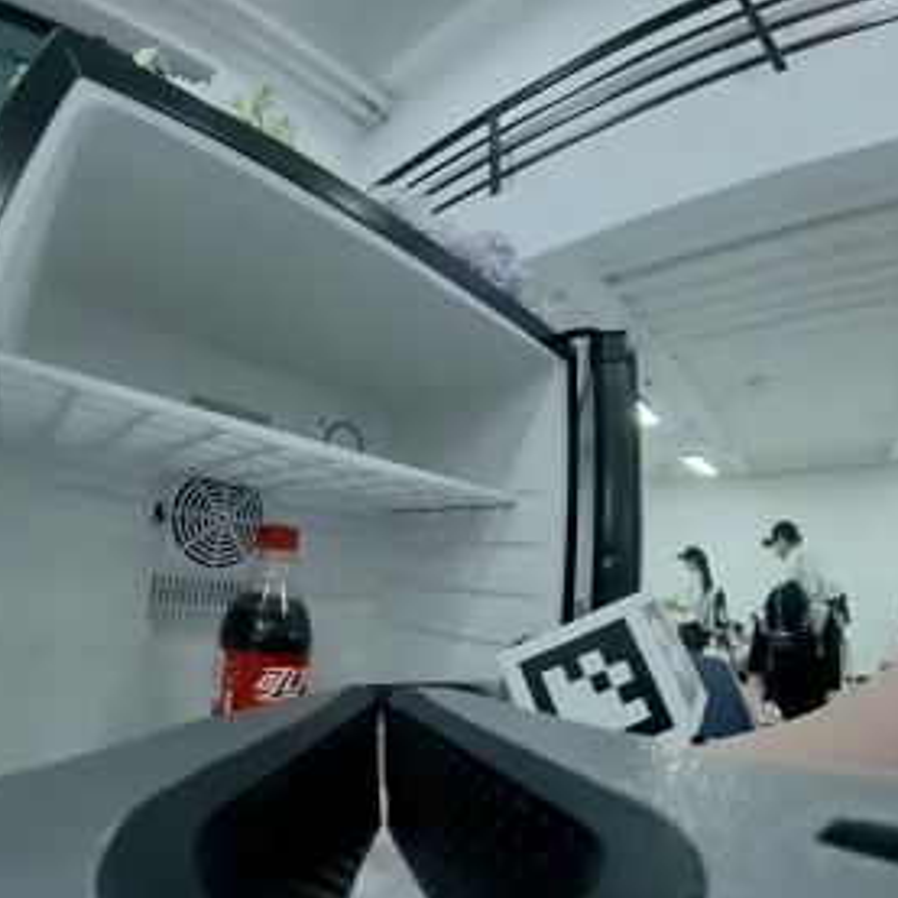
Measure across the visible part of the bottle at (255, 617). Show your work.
Real size ≈ 5.2 cm
Opposite edges: (225, 617), (306, 617)
Apparent size = 306 - 225 = 81 px
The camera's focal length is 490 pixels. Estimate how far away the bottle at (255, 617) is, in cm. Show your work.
Distance from the camera = focal length * real size / apparent size = 490 * 5.2 / 81 = 31.5 cm
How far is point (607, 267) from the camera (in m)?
2.432
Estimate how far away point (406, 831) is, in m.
0.099
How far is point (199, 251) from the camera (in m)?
0.261
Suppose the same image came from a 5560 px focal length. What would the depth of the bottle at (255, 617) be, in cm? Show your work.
Distance from the camera = focal length * real size / apparent size = 5560 * 5.2 / 81 = 356.9 cm
